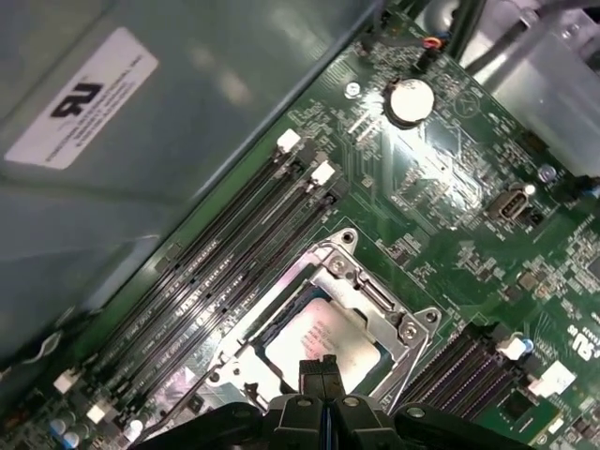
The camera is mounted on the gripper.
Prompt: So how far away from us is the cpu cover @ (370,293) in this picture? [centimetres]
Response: 17.3

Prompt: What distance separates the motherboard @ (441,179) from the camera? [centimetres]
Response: 17.7

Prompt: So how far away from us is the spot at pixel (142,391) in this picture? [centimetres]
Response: 18.0

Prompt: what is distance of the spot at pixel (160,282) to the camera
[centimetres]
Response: 17.9

